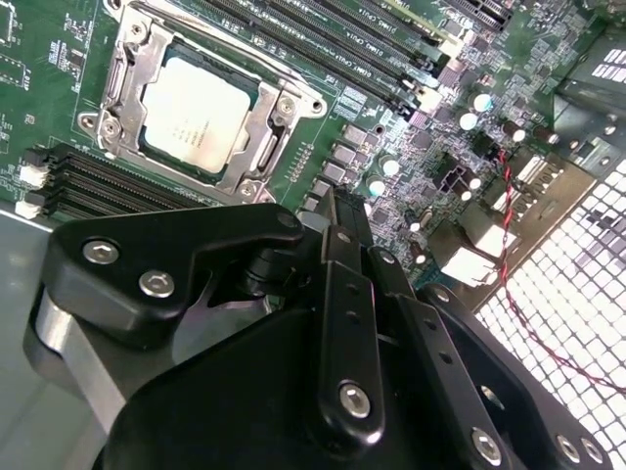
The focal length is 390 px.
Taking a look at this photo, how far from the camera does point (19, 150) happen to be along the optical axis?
19.1cm

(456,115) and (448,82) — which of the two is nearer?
(448,82)

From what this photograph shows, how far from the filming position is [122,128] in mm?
180

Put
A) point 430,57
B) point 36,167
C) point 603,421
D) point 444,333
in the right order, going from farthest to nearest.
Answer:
1. point 36,167
2. point 430,57
3. point 603,421
4. point 444,333

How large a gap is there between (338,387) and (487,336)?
6.1 centimetres

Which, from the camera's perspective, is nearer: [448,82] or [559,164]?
[448,82]

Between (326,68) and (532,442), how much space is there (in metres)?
0.153

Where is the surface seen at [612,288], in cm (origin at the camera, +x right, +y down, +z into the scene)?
(11.0, 2.1, 14.0)

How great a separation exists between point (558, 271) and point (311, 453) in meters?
0.147

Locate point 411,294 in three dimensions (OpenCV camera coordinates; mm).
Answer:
(29, 18, 111)

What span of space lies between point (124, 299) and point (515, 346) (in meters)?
0.163

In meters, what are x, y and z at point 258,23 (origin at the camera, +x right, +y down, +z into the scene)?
(-0.022, -0.087, 0.161)

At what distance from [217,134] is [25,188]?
4.42 inches

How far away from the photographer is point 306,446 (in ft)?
0.204

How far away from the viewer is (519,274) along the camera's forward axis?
0.598ft

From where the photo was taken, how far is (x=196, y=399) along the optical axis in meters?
0.061

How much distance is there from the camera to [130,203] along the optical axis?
20.3 cm

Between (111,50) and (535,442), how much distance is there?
20.2cm

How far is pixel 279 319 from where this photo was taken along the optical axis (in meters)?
0.086

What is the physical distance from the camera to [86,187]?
7.76 inches

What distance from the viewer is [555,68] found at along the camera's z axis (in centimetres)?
17.3

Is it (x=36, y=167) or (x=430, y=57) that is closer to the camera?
(x=430, y=57)

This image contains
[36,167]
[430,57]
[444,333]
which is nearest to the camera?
[444,333]
